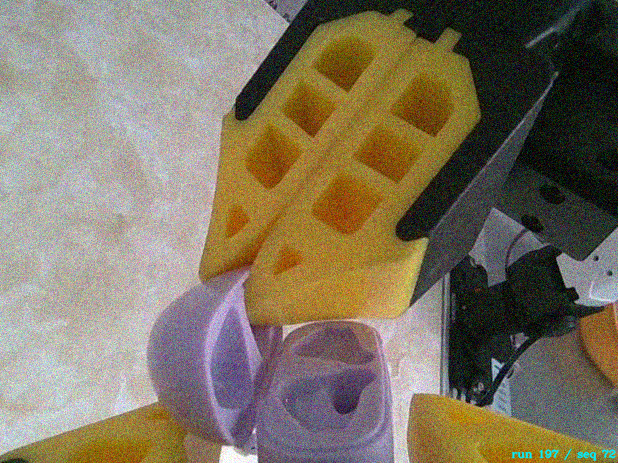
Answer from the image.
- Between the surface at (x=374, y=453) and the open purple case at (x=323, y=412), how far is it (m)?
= 0.014
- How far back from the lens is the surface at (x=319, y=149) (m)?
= 0.090
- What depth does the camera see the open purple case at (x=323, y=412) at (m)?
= 0.073
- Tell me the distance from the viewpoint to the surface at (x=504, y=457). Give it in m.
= 0.068
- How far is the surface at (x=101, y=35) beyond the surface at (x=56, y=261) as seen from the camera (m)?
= 0.098
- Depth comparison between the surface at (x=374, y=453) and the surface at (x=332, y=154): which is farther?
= surface at (x=332, y=154)
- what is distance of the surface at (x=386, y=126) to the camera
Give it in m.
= 0.085
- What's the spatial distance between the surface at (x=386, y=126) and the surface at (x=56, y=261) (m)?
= 0.270
